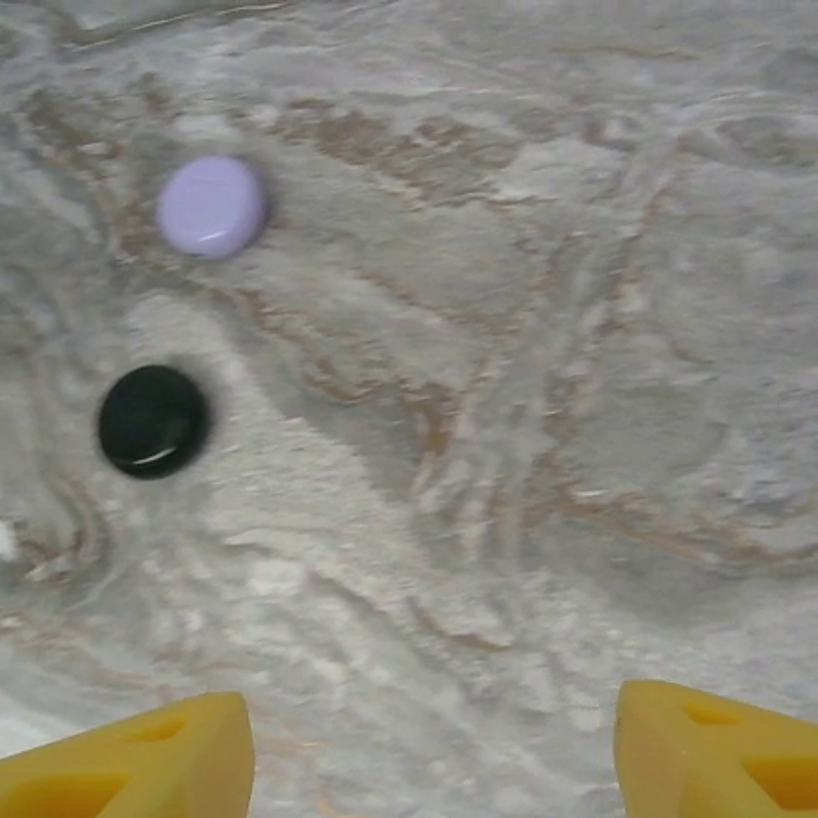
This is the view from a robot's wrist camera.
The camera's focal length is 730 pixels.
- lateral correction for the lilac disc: left
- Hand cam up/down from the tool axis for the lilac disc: up
